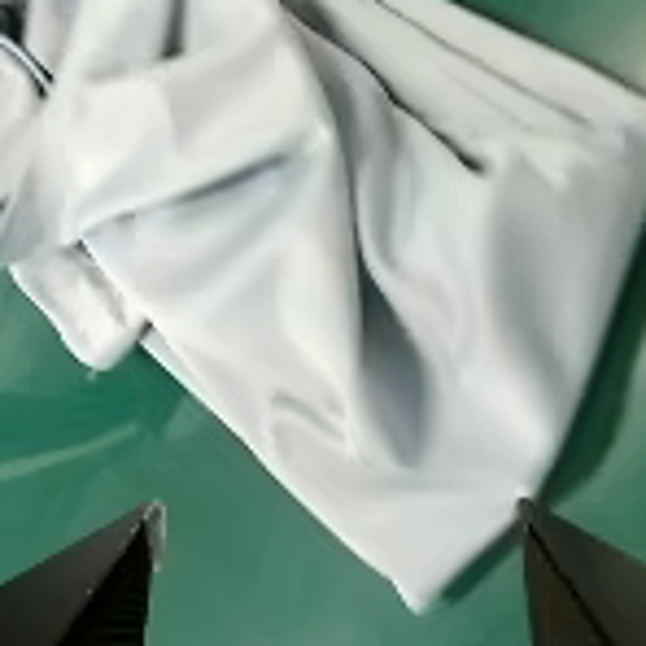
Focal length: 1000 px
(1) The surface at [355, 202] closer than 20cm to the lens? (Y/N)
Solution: N
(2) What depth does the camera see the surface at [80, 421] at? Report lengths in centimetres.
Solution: approx. 35.3cm
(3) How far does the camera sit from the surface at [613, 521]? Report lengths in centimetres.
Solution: approx. 24.5cm
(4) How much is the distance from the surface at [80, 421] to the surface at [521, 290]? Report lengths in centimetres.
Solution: approx. 17.9cm
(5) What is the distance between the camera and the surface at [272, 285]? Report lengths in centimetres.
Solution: approx. 27.2cm
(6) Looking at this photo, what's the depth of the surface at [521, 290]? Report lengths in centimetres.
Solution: approx. 24.1cm
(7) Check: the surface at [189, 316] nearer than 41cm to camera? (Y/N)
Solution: Y
